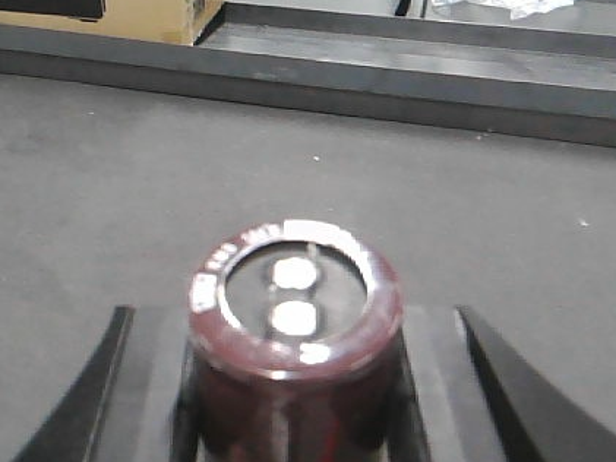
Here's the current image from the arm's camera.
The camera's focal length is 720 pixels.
- Work out whether the spot at pixel (70, 19) or the spot at pixel (587, 402) is the more distant one.
- the spot at pixel (70, 19)
- Work out whether the spot at pixel (540, 34) or the spot at pixel (258, 459) is the more distant one.
- the spot at pixel (540, 34)
- Work out whether the spot at pixel (242, 105) or the spot at pixel (47, 228) is the more distant one.
- the spot at pixel (242, 105)
- camera to the spot at pixel (85, 116) distance pls
A rough figure will do. Write numbers in words.
- ninety centimetres
- So how far is the spot at pixel (242, 105) from the spot at pixel (70, 19)? A rough figure will do. Write numbers in words.
- twenty-six centimetres
- how far apart the spot at pixel (587, 402) and the spot at pixel (85, 116)
A rough figure will do. Write numbers in words.
- sixty-six centimetres
